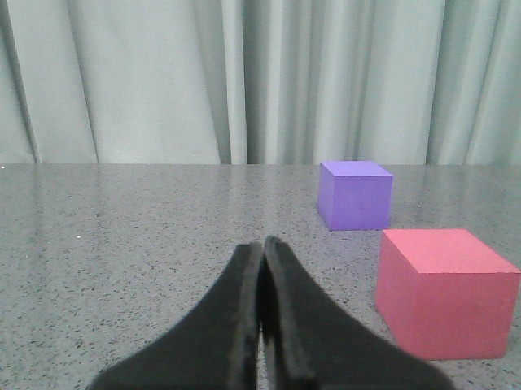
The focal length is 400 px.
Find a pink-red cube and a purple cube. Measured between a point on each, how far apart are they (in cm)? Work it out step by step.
Pink-red cube: pixel (444, 291), depth ≈ 22.6 cm
Purple cube: pixel (354, 193), depth ≈ 40.6 cm
Offset across the image ≈ 4.8 cm
Depth offset = 40.6 - 22.6 = 18.0 cm
Distance = sqrt(offset across the image^2 + depth offset^2) = sqrt(4.8^2 + 18.0^2) = 18.6 cm
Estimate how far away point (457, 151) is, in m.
0.693
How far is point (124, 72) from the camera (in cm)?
62.0
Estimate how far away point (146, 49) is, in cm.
60.9
